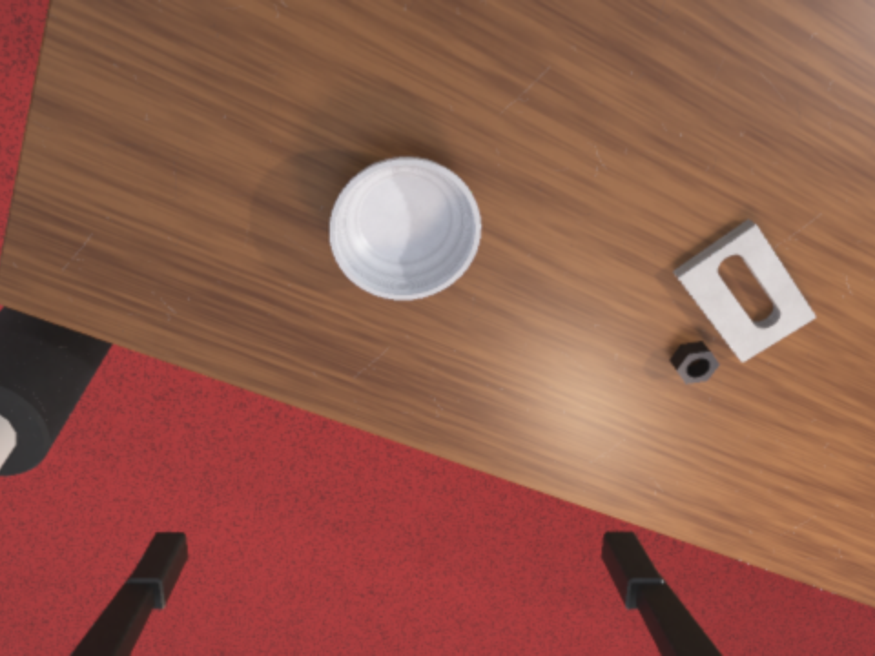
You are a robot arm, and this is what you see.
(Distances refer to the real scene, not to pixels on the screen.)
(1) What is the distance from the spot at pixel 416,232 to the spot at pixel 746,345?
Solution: Roughly 24cm
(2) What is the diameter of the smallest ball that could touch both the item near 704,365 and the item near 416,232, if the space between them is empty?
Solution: Roughly 18cm
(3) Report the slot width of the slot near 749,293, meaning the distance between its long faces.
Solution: Roughly 2cm
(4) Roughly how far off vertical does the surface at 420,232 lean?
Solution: Roughly 90°
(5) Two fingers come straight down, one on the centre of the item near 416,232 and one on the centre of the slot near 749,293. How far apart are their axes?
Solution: Roughly 23cm
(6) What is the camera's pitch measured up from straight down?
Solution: Roughly 32°
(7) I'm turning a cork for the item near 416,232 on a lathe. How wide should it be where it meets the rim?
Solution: Roughly 8cm
